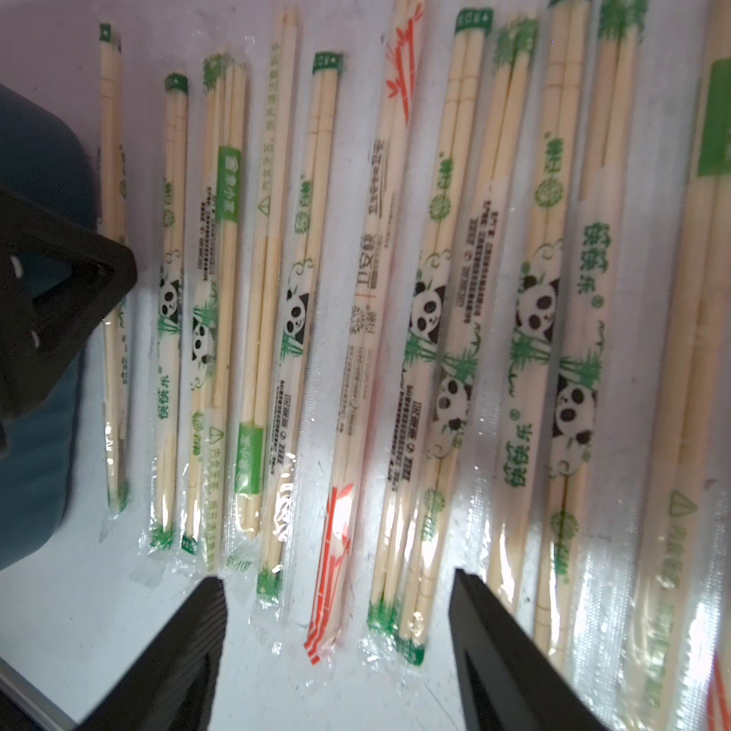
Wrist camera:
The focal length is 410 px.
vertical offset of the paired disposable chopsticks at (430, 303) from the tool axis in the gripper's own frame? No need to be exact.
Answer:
Up 0.04 m
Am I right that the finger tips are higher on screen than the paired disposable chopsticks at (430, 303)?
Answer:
No
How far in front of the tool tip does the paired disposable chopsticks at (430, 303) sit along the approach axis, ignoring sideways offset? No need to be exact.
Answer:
~0.07 m
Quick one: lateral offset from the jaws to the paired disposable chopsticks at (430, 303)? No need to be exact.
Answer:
Right 0.03 m
